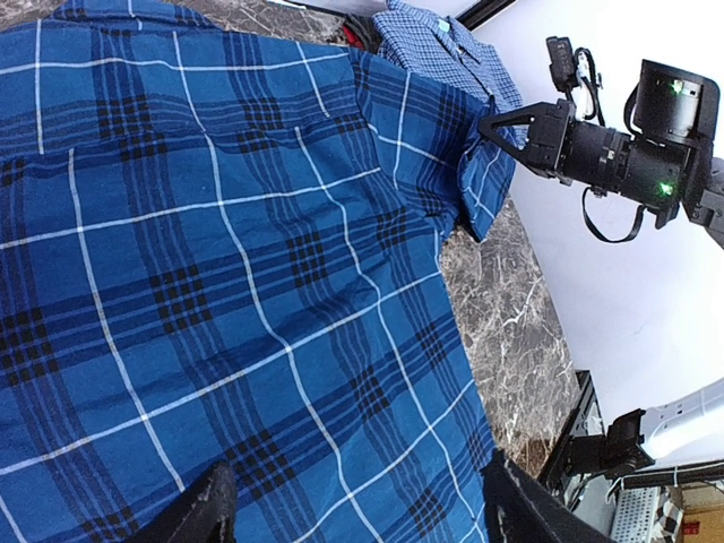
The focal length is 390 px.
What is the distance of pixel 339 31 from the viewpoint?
17.68 inches

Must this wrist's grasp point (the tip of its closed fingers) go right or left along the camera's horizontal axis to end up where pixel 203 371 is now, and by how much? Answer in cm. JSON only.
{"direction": "left", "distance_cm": 9.6}

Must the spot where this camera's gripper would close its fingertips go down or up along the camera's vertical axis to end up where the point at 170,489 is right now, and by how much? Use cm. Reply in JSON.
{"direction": "down", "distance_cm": 7.4}

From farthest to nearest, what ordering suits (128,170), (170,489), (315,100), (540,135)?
1. (315,100)
2. (540,135)
3. (128,170)
4. (170,489)

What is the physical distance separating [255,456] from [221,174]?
20.1 centimetres

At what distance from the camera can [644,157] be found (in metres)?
0.25

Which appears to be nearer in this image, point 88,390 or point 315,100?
point 88,390

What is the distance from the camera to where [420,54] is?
0.41 metres

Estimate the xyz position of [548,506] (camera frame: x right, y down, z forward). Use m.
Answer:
(0.039, 0.047, 0.061)

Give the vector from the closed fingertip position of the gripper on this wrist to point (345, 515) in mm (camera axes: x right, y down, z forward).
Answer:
(-7, 126, 158)

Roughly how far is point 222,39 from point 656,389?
0.88 m

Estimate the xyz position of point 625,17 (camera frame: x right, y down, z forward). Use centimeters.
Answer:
(45.9, -43.0, 44.0)

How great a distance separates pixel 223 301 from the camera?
0.832ft

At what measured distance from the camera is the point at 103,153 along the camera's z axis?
0.22m

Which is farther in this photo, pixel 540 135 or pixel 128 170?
pixel 540 135

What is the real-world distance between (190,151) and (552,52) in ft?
1.08

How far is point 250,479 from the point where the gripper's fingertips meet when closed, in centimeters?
16.1

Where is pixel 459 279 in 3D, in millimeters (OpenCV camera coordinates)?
(126, 8, 443)

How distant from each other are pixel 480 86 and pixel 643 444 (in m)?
0.53

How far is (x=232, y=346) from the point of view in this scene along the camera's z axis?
0.815 feet

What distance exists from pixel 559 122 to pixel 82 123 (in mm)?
366

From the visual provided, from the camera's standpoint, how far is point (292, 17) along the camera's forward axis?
0.40 metres

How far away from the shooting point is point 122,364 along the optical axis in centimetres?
19.6

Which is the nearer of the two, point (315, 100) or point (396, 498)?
point (396, 498)

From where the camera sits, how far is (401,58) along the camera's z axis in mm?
382

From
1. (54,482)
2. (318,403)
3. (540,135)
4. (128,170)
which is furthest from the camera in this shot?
(540,135)

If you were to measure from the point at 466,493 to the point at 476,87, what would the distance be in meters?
0.47
